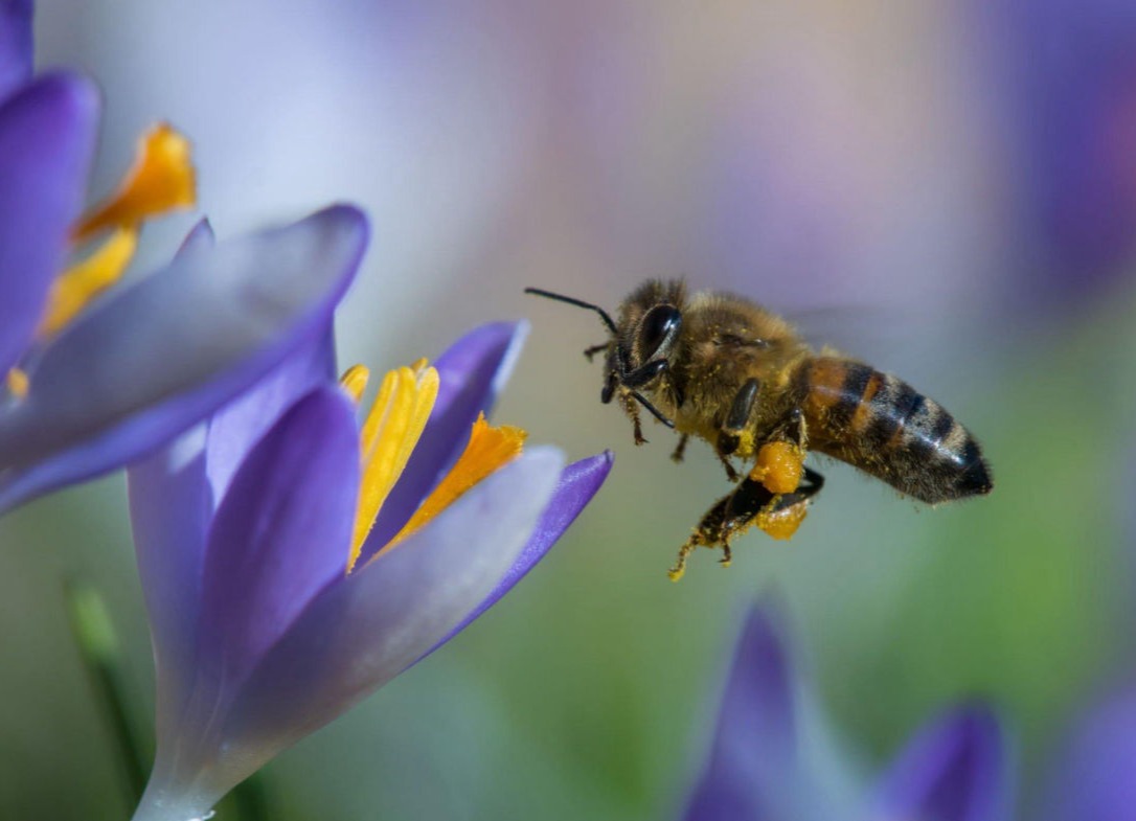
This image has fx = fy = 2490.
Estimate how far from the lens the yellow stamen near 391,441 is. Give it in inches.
roughly 4 inches
